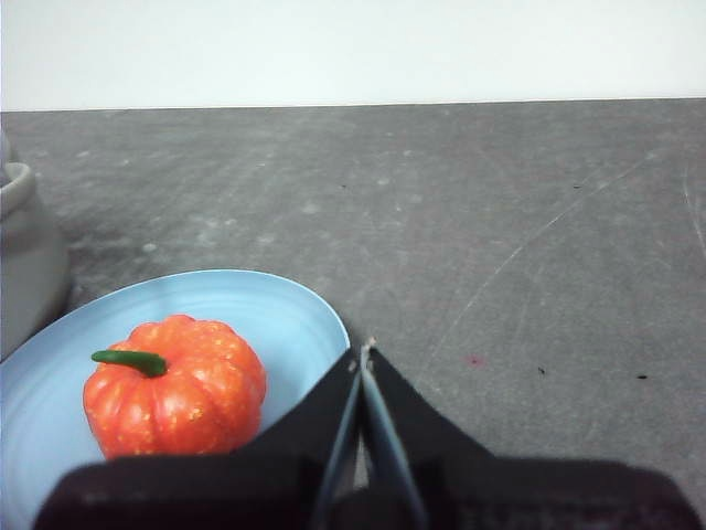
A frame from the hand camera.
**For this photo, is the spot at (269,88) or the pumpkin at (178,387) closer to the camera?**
the pumpkin at (178,387)

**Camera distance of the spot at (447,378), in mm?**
283 mm

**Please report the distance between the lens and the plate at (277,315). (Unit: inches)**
12.8 in

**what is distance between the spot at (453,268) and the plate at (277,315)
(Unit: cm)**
13.5 cm

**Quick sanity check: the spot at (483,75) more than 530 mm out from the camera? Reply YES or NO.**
YES

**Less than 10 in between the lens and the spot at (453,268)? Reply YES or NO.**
NO

